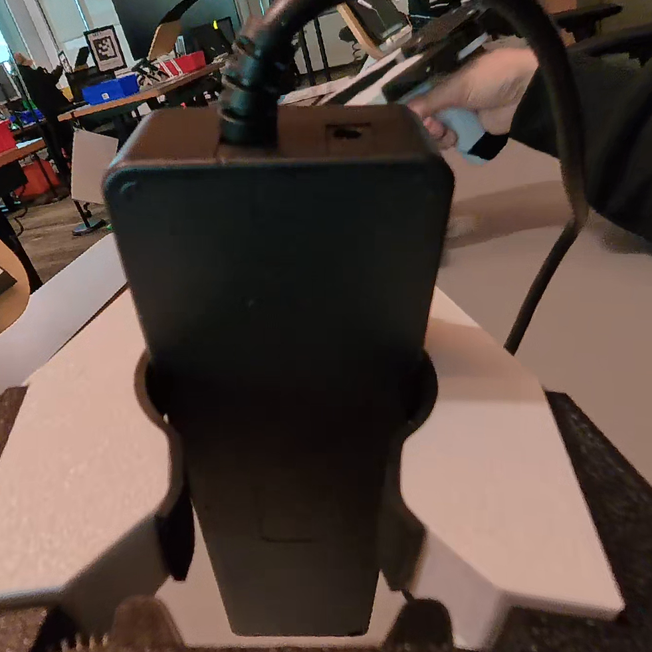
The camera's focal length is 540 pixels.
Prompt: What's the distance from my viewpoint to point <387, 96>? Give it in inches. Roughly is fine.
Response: 16 inches.

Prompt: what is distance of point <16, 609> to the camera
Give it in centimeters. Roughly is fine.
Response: 6 centimeters.

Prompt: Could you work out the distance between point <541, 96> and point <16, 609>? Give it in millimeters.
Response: 456 millimeters.

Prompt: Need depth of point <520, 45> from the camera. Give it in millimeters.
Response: 423 millimeters.

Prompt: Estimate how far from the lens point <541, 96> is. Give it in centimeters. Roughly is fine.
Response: 42 centimeters.

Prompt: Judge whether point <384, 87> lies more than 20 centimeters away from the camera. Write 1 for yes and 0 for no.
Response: 1

